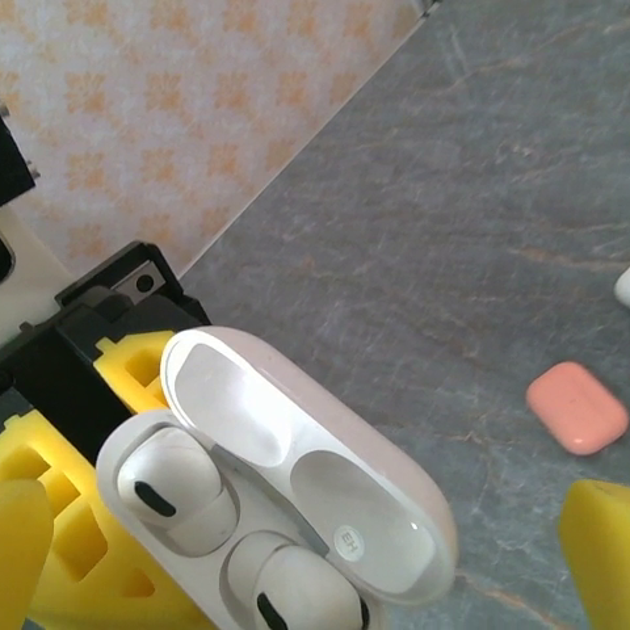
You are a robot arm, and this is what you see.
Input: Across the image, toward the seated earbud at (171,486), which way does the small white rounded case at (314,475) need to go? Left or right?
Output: left
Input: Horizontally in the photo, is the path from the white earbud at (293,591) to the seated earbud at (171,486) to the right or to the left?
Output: left
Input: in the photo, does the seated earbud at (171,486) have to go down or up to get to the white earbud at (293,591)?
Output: down
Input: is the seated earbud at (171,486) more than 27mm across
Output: no
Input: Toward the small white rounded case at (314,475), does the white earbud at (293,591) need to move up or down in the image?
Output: up
